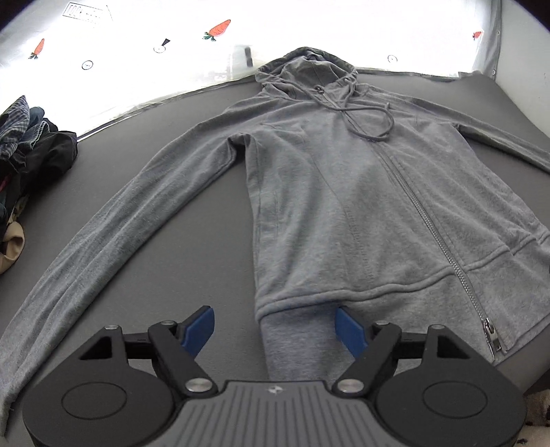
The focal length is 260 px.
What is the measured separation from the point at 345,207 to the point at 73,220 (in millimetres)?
362

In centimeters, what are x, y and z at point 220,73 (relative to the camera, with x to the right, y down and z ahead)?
(-13.0, -42.1, 50.2)

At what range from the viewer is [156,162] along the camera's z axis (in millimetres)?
309

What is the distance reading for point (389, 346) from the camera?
7.8cm

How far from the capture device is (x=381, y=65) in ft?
1.745

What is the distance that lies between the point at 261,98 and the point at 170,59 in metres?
0.276

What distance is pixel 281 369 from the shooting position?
5.52 inches

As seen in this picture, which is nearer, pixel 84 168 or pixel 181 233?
pixel 181 233

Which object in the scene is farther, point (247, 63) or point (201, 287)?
point (247, 63)

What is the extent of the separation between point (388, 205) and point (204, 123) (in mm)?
288

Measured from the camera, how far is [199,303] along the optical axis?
19.5cm

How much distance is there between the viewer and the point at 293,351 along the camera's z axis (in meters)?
0.148

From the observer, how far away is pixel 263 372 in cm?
15.9

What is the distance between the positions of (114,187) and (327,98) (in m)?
0.393

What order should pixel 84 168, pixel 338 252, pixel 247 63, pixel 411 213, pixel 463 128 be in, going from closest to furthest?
pixel 338 252 < pixel 411 213 < pixel 463 128 < pixel 84 168 < pixel 247 63

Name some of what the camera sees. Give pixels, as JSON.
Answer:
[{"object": "pale grey wall", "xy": [522, 51]}]

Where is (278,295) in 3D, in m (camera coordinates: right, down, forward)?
(0.003, 0.032, 0.166)

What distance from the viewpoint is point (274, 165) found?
27.9 cm
